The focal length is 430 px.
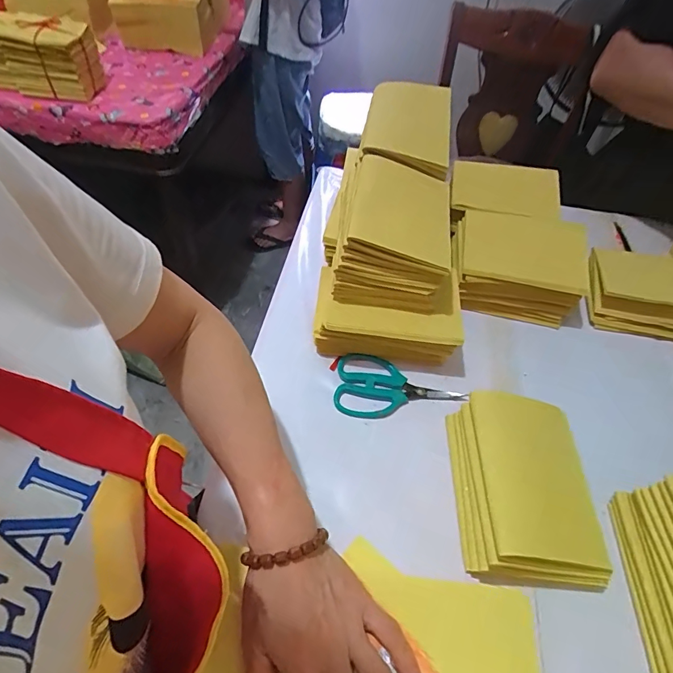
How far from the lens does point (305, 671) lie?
0.862ft

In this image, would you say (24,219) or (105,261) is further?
(105,261)

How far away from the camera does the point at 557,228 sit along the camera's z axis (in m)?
0.62

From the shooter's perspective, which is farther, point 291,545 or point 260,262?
point 260,262

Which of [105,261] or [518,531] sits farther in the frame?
[518,531]

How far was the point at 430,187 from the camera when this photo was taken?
1.785 feet

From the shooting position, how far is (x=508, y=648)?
287mm

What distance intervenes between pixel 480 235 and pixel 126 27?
1306 millimetres

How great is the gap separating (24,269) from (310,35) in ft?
4.69

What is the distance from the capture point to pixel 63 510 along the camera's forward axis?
0.18m

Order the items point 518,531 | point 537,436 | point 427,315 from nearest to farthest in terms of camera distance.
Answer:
point 518,531 → point 537,436 → point 427,315

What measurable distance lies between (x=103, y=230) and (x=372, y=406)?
0.33 meters

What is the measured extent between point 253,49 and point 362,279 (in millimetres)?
1203

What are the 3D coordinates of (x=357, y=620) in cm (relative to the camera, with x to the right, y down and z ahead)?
(1.4, 19.0, 28.6)

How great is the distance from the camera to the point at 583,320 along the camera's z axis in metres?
0.60

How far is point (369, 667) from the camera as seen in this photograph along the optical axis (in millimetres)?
272

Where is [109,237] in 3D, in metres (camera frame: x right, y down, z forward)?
(-0.143, -0.063, 0.270)

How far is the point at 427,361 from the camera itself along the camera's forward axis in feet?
1.74

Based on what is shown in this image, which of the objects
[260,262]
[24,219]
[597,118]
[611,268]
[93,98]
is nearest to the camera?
[24,219]

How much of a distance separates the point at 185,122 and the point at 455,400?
3.366ft

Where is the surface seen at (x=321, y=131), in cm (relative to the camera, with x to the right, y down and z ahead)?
(-5.6, -76.6, 159.3)

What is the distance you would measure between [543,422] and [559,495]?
7.4 cm

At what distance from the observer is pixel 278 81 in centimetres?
136.9
